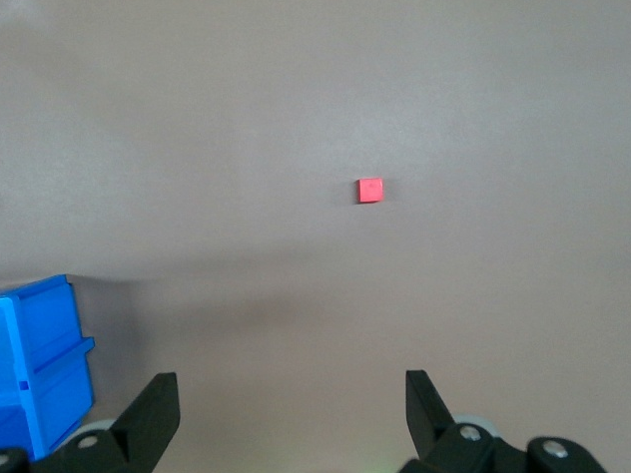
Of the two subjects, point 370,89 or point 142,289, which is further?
point 142,289

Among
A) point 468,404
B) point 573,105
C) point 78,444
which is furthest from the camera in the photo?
point 468,404

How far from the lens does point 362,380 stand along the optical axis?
0.671 metres

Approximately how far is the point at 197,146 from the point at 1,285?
0.421m

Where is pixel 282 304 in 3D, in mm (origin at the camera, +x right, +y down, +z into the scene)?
(-57, 116, 657)

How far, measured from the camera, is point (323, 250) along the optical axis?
644 mm

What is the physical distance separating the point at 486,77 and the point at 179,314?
2.090 ft

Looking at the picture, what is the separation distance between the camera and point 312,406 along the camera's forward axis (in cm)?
67.9

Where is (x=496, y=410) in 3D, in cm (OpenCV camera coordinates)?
(32.0, 30.8, 67.2)

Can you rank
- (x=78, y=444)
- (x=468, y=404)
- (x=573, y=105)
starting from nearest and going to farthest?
(x=78, y=444), (x=573, y=105), (x=468, y=404)

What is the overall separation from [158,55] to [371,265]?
0.481 m

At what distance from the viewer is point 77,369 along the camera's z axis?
0.641 m

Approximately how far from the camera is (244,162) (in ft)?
2.061

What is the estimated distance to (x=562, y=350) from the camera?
2.152 feet

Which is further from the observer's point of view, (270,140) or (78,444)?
(270,140)

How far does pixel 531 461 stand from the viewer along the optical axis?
0.315 ft

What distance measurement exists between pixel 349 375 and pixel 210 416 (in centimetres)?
26.1

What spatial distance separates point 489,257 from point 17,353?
0.710 meters

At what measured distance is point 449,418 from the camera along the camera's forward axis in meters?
0.116

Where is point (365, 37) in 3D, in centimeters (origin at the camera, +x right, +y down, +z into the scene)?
(7.8, -31.1, 59.9)

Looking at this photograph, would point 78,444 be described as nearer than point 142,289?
Yes

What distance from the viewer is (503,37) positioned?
594 mm

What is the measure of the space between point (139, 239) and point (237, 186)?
0.190 meters
